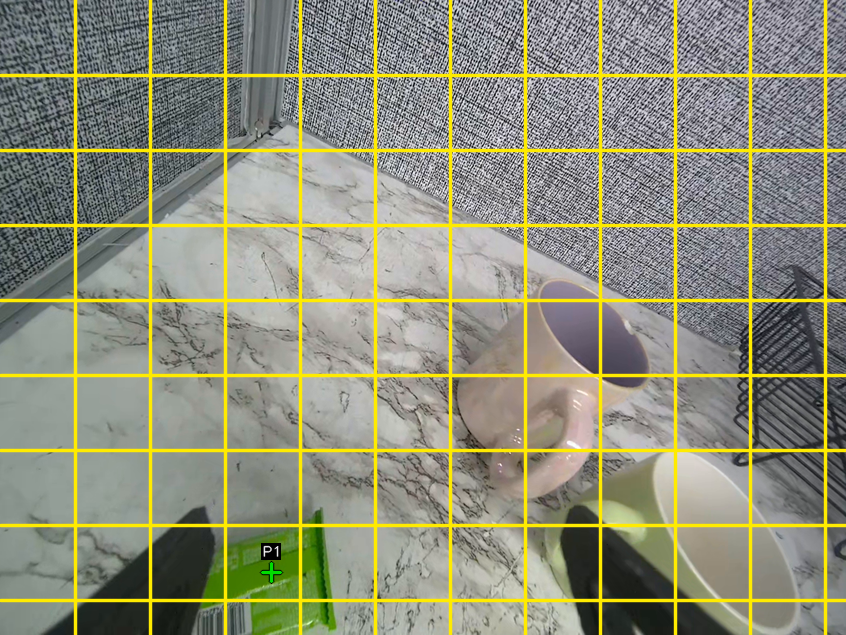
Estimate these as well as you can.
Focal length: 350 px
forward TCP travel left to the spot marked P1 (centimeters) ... 5
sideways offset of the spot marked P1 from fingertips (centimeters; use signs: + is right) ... -6
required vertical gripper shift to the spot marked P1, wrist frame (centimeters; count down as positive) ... 10
